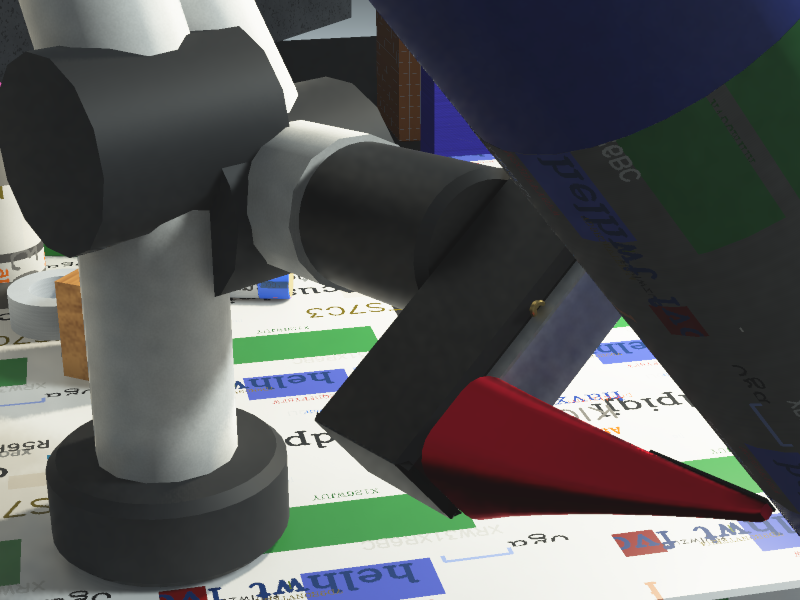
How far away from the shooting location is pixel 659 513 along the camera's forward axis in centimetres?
32.0

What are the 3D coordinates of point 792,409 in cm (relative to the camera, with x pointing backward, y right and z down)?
(-26.0, 7.1, 2.0)

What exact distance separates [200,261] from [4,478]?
0.537 feet

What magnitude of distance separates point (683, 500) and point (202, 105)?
0.239 meters

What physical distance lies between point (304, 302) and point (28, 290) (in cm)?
14.6

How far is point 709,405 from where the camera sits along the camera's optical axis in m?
0.276

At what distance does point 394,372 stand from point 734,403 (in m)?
0.138

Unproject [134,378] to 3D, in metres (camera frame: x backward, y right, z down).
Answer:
(-0.514, -0.095, 0.028)

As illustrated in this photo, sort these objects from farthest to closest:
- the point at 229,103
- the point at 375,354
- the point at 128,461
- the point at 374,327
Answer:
the point at 374,327
the point at 128,461
the point at 229,103
the point at 375,354

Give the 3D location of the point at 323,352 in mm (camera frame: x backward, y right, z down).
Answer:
(-722, -38, 26)

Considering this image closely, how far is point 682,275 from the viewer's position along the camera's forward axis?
0.240 m

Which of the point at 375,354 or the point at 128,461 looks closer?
the point at 375,354

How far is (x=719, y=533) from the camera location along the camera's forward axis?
562mm

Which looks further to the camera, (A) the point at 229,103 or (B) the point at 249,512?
(B) the point at 249,512

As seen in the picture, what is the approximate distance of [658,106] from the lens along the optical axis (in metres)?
0.215

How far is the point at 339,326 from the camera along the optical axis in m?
0.753

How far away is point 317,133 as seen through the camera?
1.600 feet

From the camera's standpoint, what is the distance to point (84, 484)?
529 millimetres

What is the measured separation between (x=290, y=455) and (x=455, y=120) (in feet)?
3.851

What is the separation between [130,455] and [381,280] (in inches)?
5.76

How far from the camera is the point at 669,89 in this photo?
213 millimetres

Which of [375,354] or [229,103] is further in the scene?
[229,103]

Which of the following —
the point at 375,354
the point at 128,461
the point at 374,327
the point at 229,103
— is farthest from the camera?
the point at 374,327
